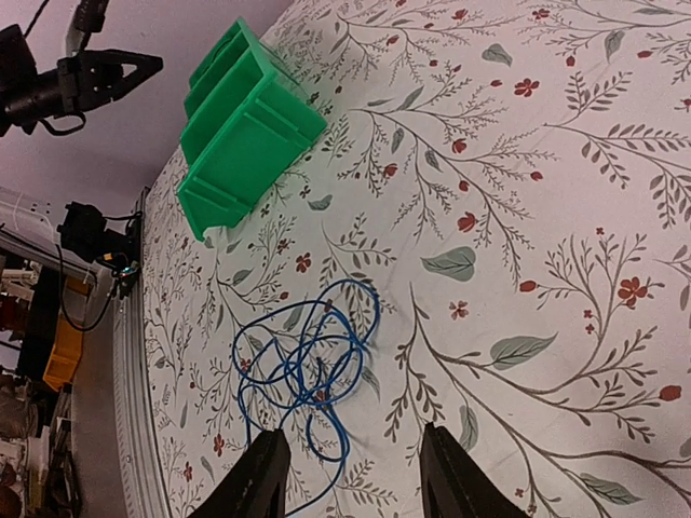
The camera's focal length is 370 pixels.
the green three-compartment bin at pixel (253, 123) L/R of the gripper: left
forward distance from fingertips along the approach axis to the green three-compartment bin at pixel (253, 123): 25.0 cm
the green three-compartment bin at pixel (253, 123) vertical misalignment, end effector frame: up: 6.5 cm
